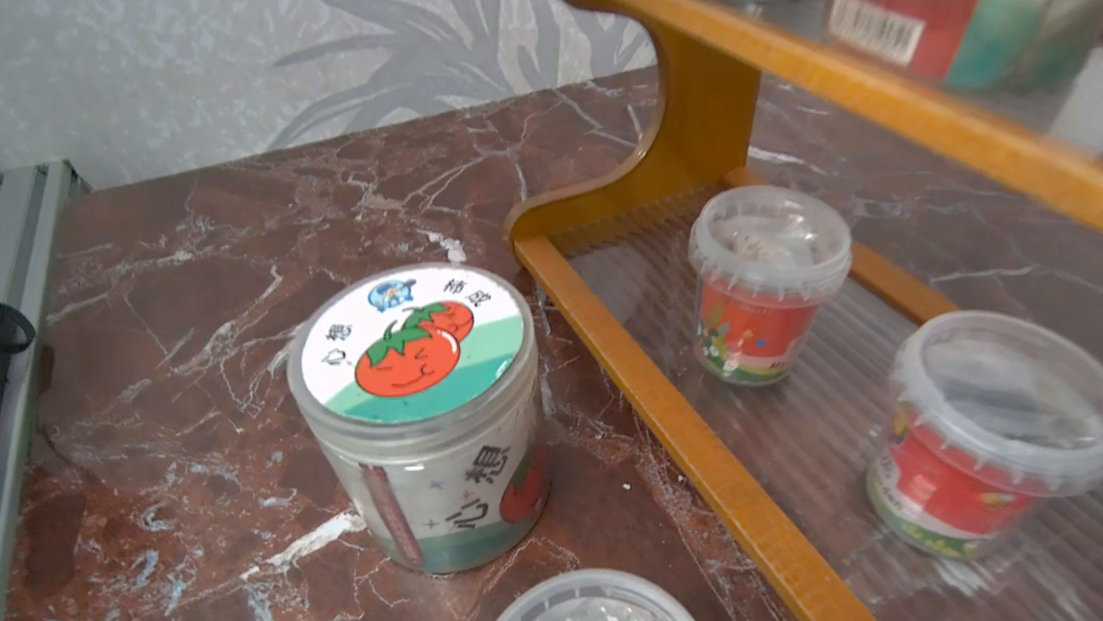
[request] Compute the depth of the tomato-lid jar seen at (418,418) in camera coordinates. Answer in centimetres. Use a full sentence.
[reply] The distance between the lens and the tomato-lid jar seen at (418,418) is 17.0 centimetres.
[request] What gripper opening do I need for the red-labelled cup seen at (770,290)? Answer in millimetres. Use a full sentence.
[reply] A grasp on the red-labelled cup seen at (770,290) requires a jaw opening of about 59 millimetres.
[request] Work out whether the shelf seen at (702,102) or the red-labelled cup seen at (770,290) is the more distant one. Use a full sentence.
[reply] Seen from the camera, of the shelf seen at (702,102) and the red-labelled cup seen at (770,290) the further one is the shelf.
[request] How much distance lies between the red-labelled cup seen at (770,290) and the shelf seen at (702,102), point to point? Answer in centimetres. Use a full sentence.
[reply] Measured in 3D, the distance from the red-labelled cup seen at (770,290) to the shelf seen at (702,102) is 18.8 centimetres.
